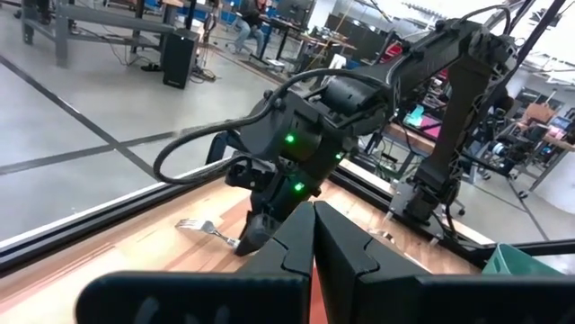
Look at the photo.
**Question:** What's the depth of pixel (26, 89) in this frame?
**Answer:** 221 cm

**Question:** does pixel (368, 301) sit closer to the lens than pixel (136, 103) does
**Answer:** Yes

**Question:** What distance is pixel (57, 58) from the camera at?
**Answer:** 282 cm

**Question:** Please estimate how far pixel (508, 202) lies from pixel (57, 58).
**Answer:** 529 cm

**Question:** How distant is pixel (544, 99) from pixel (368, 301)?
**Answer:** 500 cm

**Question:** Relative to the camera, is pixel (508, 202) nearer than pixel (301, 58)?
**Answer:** Yes

